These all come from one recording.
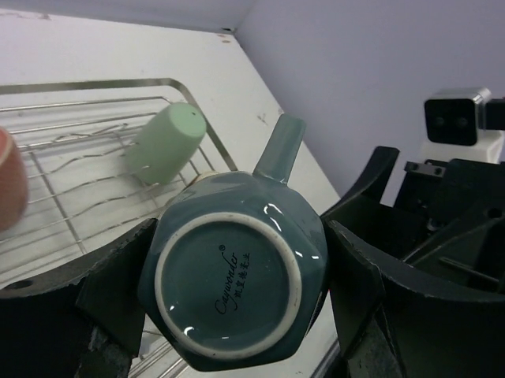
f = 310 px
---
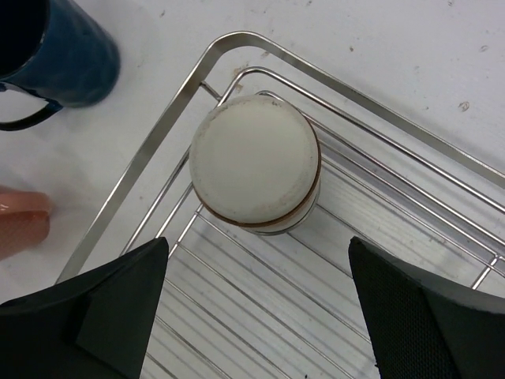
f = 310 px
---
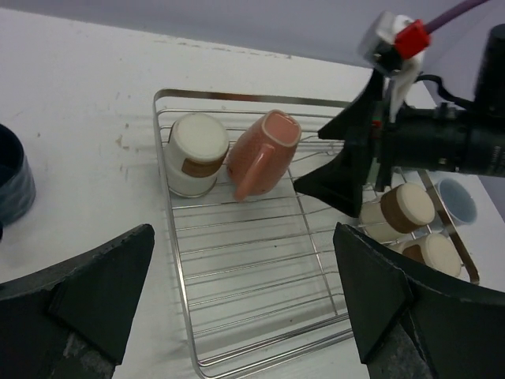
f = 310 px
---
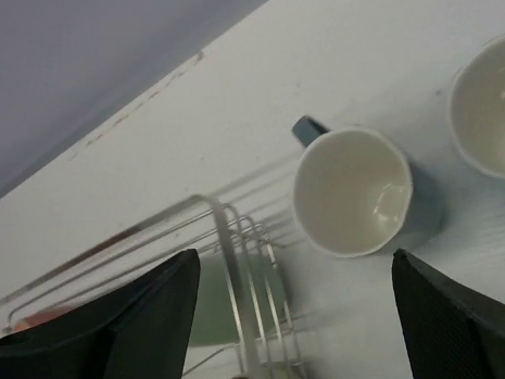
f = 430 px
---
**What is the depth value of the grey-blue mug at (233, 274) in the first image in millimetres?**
101mm.

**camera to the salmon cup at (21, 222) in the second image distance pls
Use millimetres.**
259mm.

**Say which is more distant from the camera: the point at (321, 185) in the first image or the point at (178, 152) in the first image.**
The point at (321, 185) in the first image.

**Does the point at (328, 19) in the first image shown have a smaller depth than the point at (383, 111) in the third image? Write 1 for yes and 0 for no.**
0

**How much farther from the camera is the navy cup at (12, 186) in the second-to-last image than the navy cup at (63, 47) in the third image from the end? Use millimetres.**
56mm.

